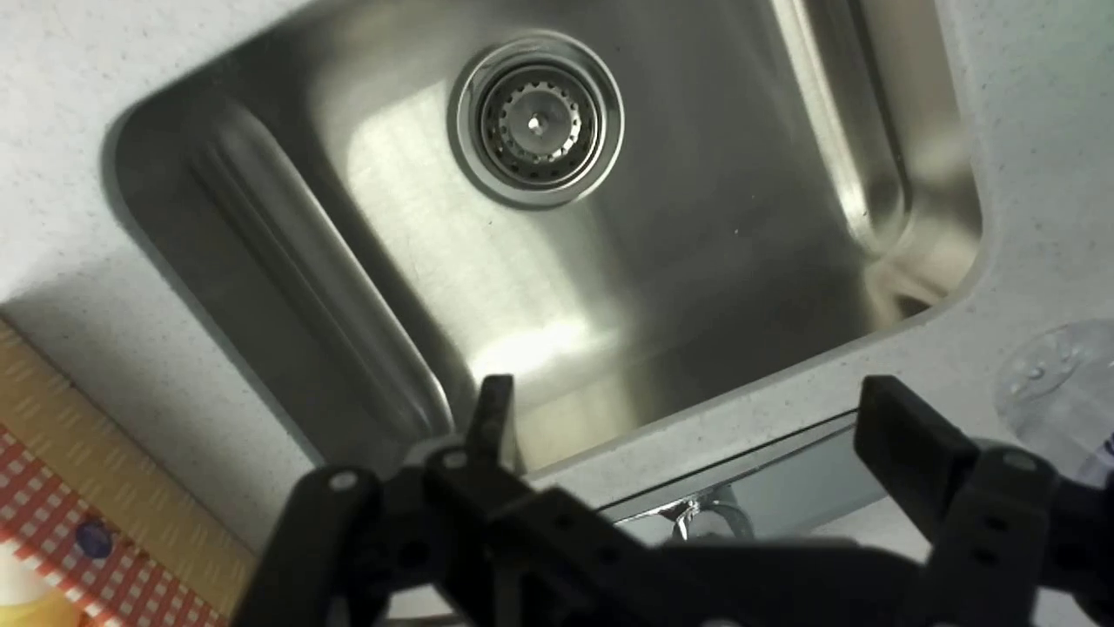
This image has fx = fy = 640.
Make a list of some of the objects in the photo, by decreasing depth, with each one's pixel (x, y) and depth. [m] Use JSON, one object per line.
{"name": "stainless steel sink", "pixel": [638, 213], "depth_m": 0.468}
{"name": "metal sink strainer", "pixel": [538, 121], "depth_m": 0.452}
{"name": "clear plastic bottle", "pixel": [1056, 392], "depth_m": 0.330}

